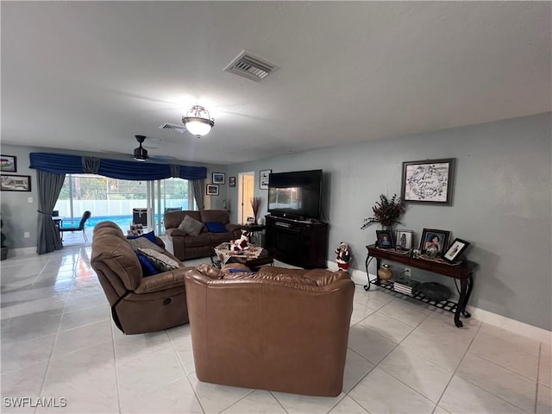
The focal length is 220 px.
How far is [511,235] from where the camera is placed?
2.42 metres

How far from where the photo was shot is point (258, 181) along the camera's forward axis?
6062mm

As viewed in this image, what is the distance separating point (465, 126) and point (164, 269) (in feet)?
12.8

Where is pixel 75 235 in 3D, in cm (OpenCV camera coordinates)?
(-597, 86, 663)

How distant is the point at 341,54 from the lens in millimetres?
1420

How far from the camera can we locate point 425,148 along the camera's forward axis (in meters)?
3.03

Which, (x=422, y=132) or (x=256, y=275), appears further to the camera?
(x=422, y=132)

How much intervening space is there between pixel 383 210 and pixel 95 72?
140 inches

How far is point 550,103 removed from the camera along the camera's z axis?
2010 millimetres

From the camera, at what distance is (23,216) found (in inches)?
188

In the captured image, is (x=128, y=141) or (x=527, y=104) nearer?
(x=527, y=104)

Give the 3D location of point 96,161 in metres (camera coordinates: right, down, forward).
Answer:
(-4.28, -1.08, 5.30)

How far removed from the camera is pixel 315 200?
13.6 feet

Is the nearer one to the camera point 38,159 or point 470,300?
point 470,300

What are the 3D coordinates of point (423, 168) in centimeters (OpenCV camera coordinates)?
(200, -52, 303)

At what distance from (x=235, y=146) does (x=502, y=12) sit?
12.4 feet

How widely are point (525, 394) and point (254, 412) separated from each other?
1.99 m

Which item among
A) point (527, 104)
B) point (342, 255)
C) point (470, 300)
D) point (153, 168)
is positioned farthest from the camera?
point (153, 168)

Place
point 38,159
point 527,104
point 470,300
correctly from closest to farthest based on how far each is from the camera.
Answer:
point 527,104
point 470,300
point 38,159

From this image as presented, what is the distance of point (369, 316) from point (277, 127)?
8.69ft

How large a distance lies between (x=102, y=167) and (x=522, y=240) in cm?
757

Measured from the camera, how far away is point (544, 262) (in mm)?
2250

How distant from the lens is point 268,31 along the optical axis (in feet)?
4.04
